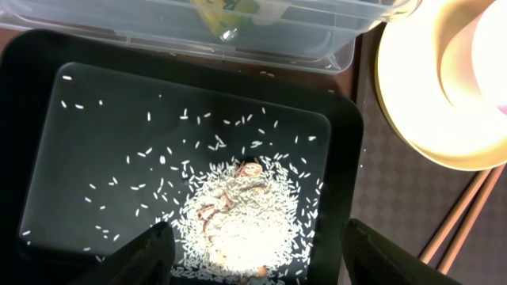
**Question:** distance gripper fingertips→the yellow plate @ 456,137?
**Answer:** 26.8 centimetres

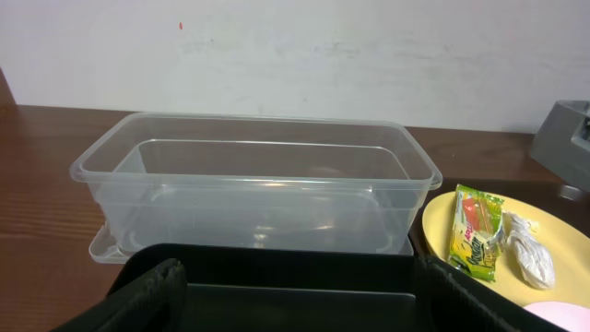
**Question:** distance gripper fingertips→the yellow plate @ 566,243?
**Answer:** 38.9 centimetres

